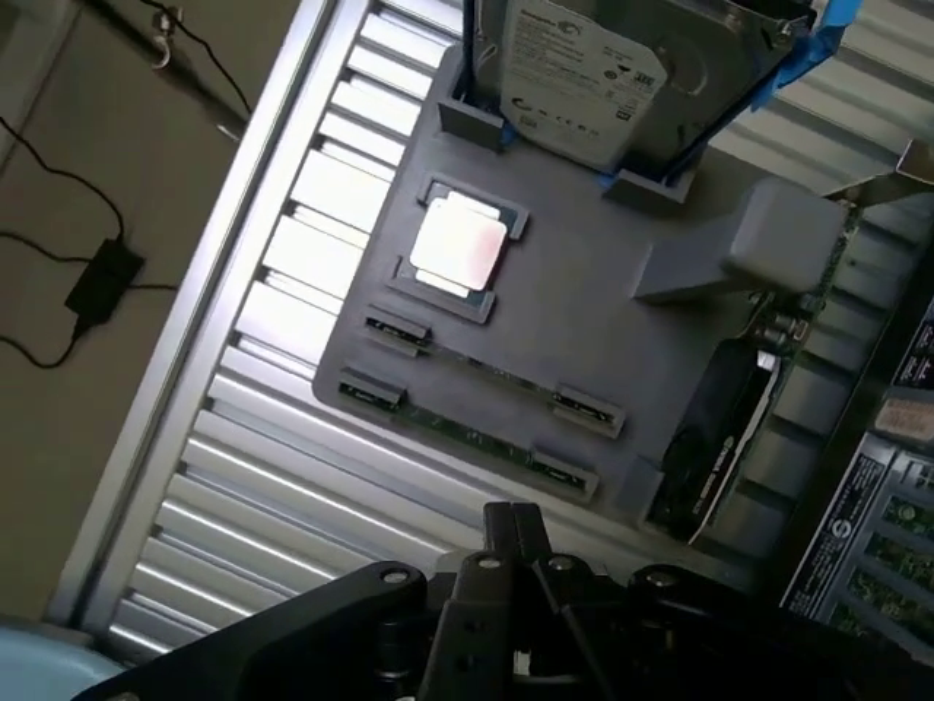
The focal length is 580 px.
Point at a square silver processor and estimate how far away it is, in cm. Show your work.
Location: (461, 234)
Edges: (441, 287), (475, 202)
Apparent size = sqrt((475 - 441)^2 + (287 - 202)^2) = 92 px
True size ≈ 4.8 cm
Depth = focal length * true size / apparent size = 580 * 4.8 / 92 = 30.3 cm
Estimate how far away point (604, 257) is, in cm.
31.1
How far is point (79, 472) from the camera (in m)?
1.226
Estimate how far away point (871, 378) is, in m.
0.299
